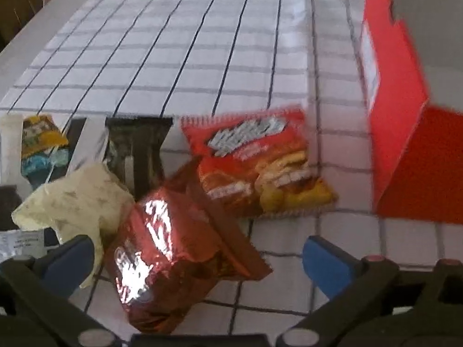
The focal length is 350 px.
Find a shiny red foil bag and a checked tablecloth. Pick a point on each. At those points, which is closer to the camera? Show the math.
Shiny red foil bag: at (171, 255), depth: about 16.3 cm
Checked tablecloth: at (207, 27), depth: about 40.0 cm
Compare the depths: 16.3 < 40.0
Answer: shiny red foil bag
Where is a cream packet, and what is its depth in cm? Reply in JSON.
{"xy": [77, 199], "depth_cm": 19.7}
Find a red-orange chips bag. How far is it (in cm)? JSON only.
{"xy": [258, 162], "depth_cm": 22.7}
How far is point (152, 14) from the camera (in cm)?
44.1
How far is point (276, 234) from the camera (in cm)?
22.3
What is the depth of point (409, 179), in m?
0.180
